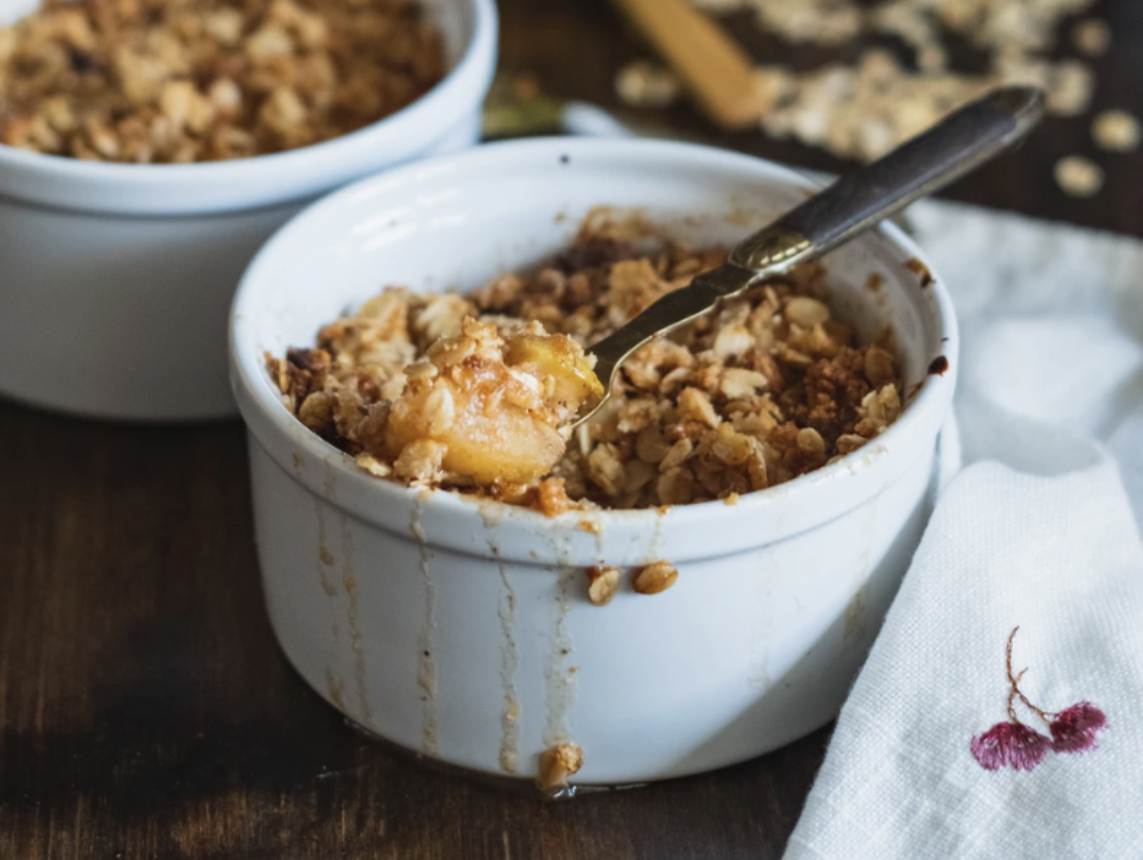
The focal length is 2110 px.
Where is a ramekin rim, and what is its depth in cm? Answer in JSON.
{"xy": [570, 519], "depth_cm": 26.5}
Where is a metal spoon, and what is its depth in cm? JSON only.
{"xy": [836, 217], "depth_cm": 31.9}
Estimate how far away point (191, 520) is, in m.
0.341
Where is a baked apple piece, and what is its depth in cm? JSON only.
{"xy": [494, 401], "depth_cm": 27.5}
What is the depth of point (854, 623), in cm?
29.4
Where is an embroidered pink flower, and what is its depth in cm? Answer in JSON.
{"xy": [1030, 740], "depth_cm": 28.4}
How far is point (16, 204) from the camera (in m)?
0.340
